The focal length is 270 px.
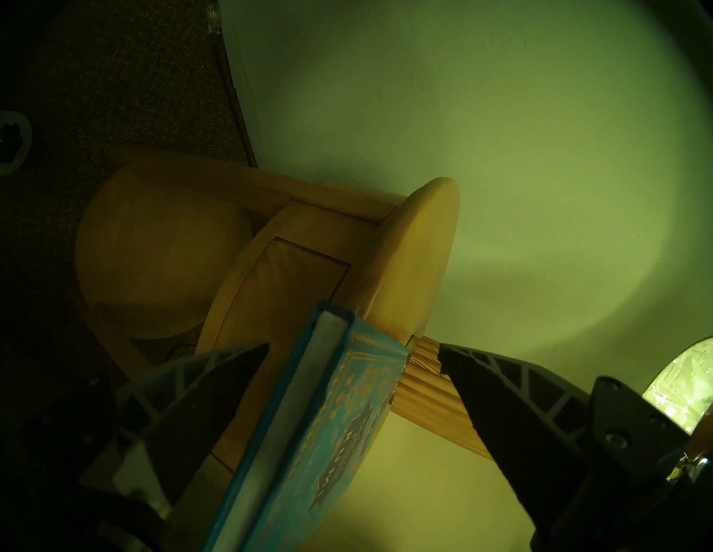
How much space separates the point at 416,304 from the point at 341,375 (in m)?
0.23

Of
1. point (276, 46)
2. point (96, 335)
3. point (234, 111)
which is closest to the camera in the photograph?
point (96, 335)

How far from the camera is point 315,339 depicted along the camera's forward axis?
8.8 cm

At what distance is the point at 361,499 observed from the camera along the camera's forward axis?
2.833ft

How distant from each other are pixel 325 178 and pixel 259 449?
68.8 centimetres

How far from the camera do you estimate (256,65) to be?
56.5cm

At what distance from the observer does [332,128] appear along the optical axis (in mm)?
586

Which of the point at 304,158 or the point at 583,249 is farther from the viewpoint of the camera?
the point at 304,158

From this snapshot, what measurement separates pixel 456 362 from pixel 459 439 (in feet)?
0.97

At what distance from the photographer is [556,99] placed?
1.118 feet

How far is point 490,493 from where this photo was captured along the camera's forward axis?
2.779 ft

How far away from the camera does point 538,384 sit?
2.76 inches

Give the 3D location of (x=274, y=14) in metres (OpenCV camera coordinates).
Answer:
(-0.164, -0.532, 0.456)

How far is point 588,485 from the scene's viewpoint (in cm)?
4.0

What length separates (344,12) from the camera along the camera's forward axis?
403mm

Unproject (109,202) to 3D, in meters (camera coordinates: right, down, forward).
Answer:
(-0.417, -0.122, 0.393)

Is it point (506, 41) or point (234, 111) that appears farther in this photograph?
point (234, 111)

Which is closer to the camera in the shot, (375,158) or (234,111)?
(375,158)

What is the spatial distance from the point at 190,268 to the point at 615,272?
0.89 m

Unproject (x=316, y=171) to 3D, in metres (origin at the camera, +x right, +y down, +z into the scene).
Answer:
(-0.098, -0.269, 0.695)

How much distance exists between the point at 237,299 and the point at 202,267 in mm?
485

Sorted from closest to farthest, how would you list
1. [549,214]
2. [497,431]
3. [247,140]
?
[497,431] → [549,214] → [247,140]

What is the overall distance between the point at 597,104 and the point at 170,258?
31.69 inches
